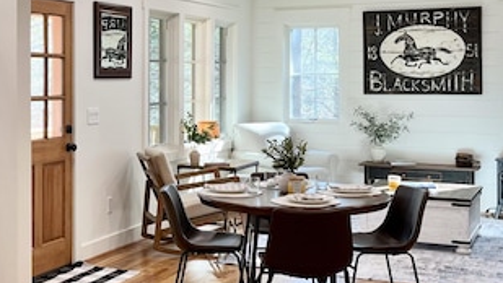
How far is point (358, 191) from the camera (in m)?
4.957
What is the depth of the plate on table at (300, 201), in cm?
458.6
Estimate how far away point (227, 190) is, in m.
5.000
